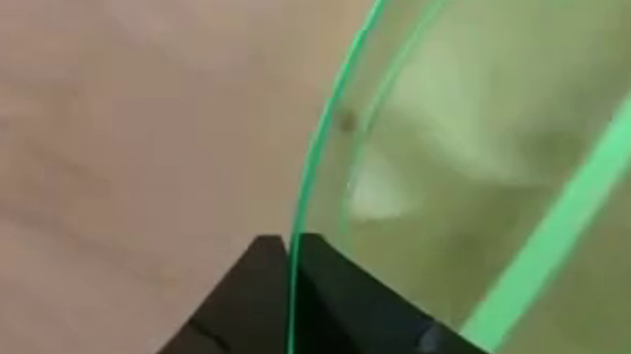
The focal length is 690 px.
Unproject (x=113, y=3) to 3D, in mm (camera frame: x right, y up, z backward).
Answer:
(-35, 30, -113)

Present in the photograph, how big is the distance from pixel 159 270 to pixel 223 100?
0.118 ft

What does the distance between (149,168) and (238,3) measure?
3.5 centimetres

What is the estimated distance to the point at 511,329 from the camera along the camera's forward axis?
177 mm

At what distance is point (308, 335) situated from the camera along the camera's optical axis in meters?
0.090

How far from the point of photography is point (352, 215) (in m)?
0.147

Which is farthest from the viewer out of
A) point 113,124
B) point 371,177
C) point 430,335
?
point 371,177

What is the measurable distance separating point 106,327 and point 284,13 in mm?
70

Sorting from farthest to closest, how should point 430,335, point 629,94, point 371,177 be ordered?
1. point 629,94
2. point 371,177
3. point 430,335

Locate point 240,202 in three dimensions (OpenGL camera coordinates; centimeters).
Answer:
(-1.5, -0.5, -13.5)

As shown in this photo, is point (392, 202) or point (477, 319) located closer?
point (392, 202)

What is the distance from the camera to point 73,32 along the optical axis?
4.42 inches

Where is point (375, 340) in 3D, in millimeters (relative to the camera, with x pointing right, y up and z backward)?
(6, -17, -72)

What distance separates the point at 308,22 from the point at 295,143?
2.3cm

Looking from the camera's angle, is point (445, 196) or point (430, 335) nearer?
point (430, 335)

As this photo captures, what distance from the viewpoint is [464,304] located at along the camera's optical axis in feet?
0.542

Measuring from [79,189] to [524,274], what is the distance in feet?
0.350

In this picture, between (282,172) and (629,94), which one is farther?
(629,94)

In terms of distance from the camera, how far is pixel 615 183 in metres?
0.175

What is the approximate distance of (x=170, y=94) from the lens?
0.122 meters

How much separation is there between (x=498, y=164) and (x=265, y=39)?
0.205 ft

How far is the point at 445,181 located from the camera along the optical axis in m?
0.153

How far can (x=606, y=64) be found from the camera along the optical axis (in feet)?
0.527
